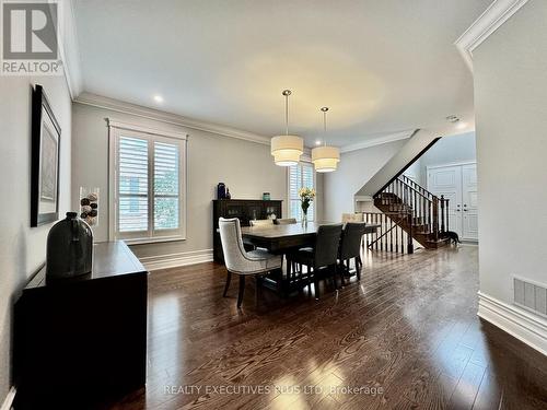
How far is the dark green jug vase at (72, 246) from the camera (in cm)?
129.5
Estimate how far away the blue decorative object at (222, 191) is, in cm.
478.9
